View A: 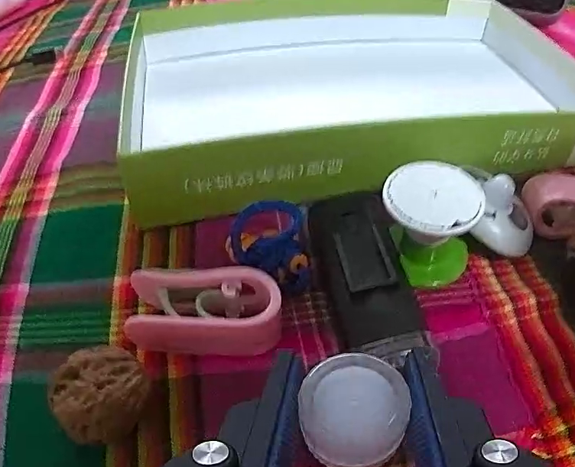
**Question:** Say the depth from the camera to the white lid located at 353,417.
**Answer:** about 10.9 centimetres

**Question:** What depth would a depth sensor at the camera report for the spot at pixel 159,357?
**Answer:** about 14.2 centimetres

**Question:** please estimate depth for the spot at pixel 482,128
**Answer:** about 17.5 centimetres

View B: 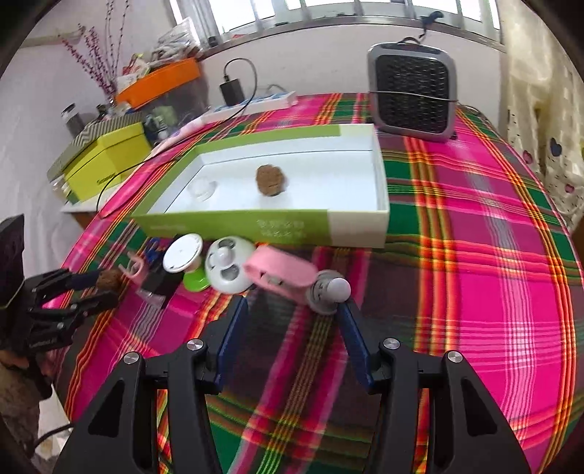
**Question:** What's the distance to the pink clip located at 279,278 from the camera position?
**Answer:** about 12.5 centimetres

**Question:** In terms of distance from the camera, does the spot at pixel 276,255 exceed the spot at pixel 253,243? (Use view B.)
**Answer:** no

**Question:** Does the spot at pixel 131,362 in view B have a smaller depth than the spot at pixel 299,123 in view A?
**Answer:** yes

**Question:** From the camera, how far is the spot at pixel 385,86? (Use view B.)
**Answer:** about 20.7 centimetres

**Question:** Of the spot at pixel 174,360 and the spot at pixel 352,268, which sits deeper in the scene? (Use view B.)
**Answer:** the spot at pixel 352,268

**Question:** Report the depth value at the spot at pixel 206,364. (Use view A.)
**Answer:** about 14.0 centimetres

